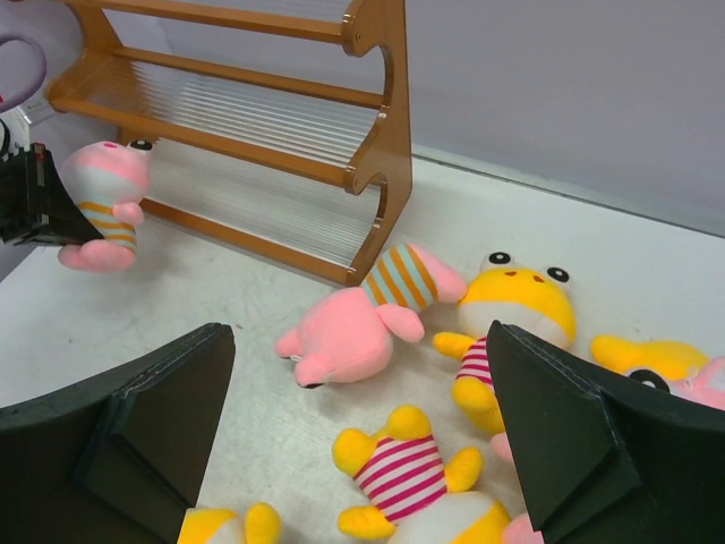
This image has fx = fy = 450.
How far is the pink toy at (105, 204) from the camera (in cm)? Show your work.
Real size ~ 16.2 cm
Endpoints: (105, 142), (105, 271)
Apparent size = 271 - 142 = 129 px
Distance from the camera = focal length * real size / apparent size = 450 * 16.2 / 129 = 56.5 cm
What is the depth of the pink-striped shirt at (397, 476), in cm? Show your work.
Real size ~ 7.4 cm
Endpoints: (368, 496), (438, 450)
Apparent size = sqrt((438 - 368)**2 + (496 - 450)**2) = 84 px
Distance from the camera = focal length * real size / apparent size = 450 * 7.4 / 84 = 39.6 cm
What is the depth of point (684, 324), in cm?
49.1
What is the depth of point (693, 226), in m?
0.568
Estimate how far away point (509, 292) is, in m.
0.446
